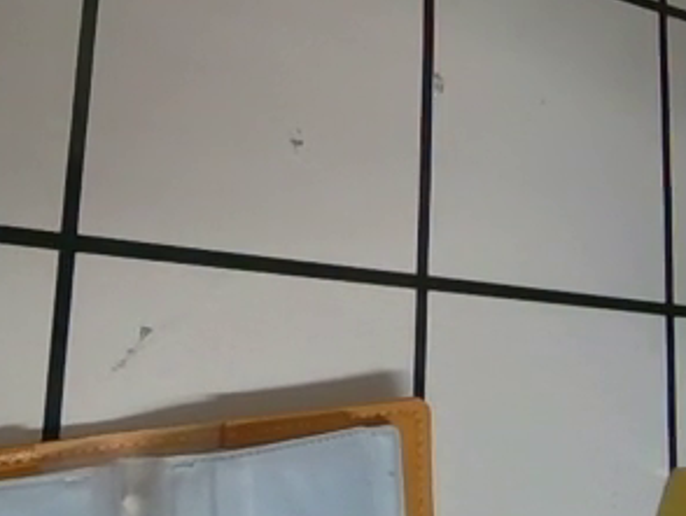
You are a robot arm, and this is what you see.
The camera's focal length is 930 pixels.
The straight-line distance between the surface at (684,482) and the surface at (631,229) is 21.6 cm.
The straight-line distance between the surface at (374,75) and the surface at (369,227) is 4.1 cm.
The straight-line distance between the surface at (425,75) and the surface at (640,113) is 8.8 cm.
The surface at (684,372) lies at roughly 31.5 cm from the camera.
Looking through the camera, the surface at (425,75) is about 26.1 cm away.
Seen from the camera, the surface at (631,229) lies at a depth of 30.5 cm.
